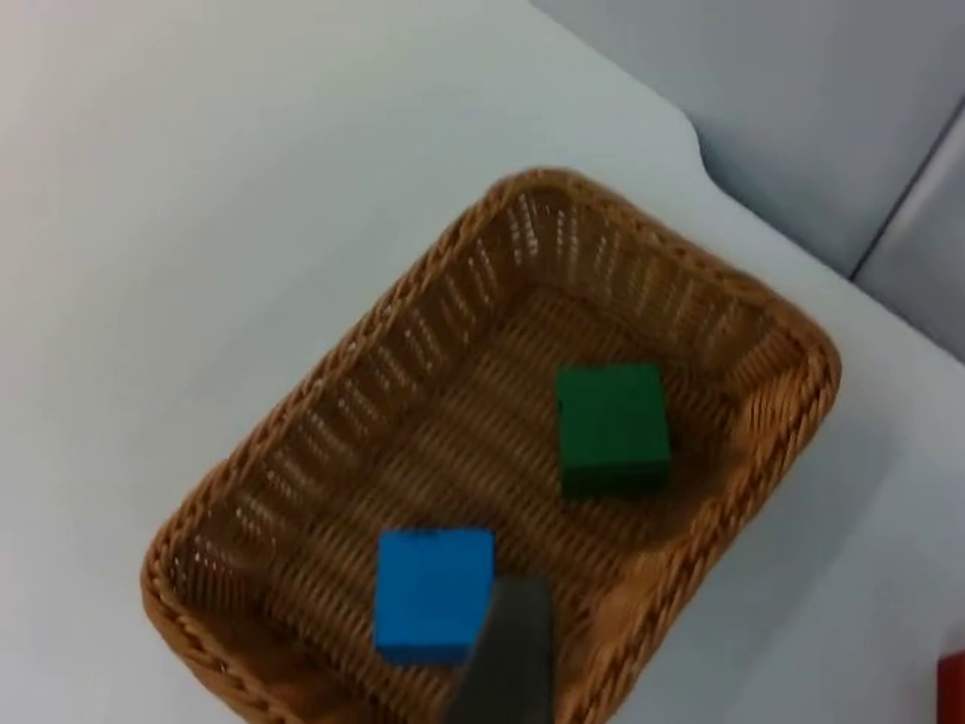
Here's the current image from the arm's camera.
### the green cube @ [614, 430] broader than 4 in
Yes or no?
No

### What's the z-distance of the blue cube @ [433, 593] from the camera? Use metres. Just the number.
0.38

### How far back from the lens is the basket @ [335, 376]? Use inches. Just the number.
17

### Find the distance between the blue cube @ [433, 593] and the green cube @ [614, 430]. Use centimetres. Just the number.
11

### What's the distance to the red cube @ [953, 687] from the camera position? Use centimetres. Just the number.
40

